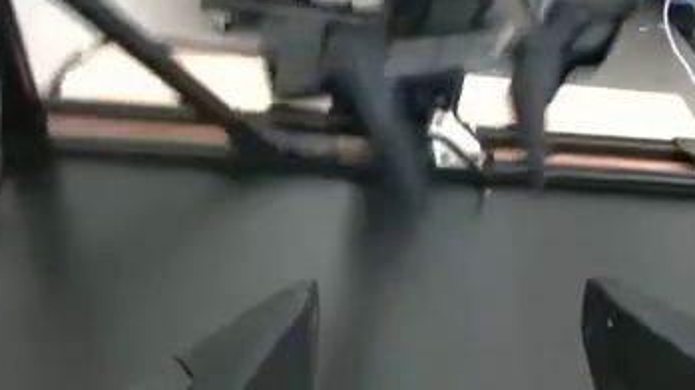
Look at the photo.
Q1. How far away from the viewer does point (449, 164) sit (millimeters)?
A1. Measured from the camera, point (449, 164) is 639 mm away.

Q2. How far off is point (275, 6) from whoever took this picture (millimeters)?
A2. Point (275, 6) lies at roughly 2153 mm from the camera.

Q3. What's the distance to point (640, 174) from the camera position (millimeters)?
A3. The camera sees point (640, 174) at a depth of 660 mm.

